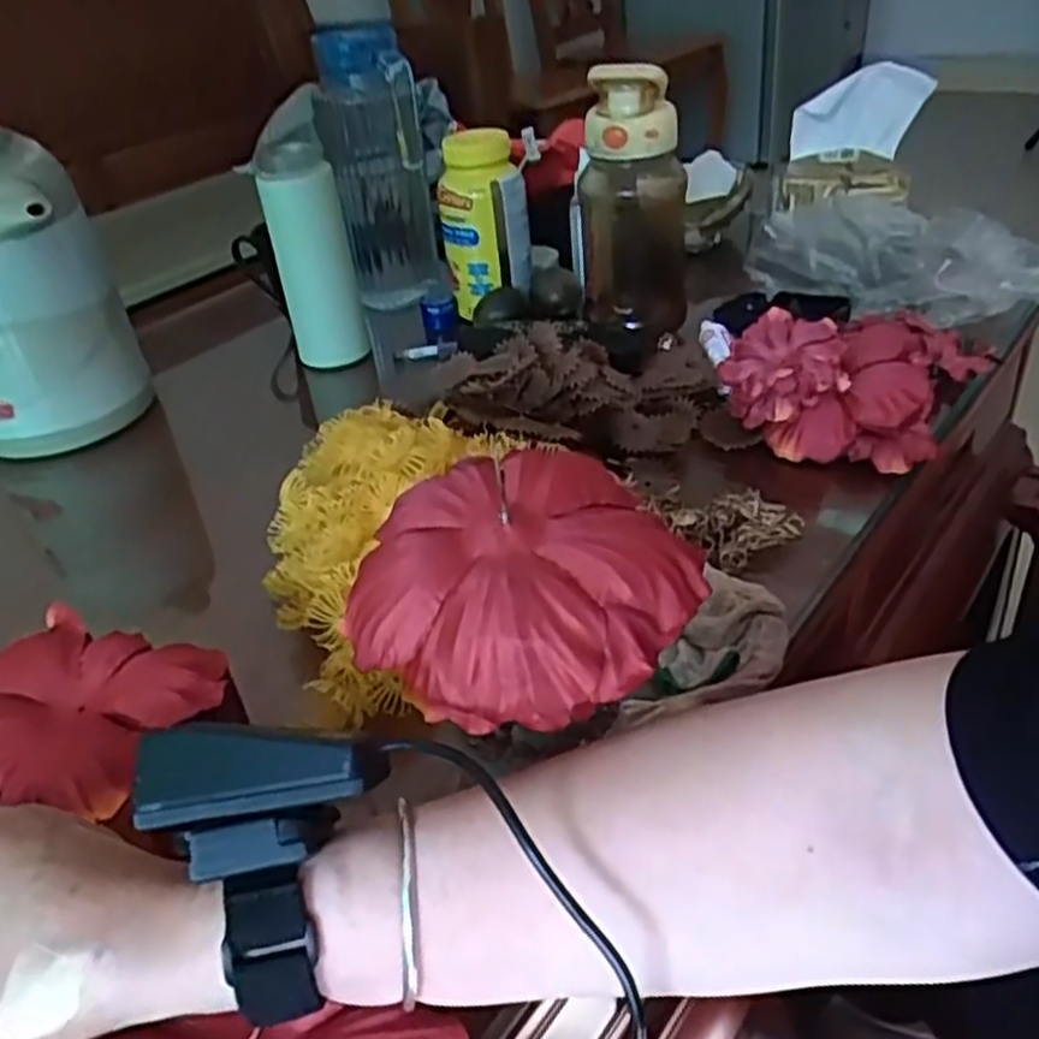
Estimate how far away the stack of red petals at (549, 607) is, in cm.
31.7
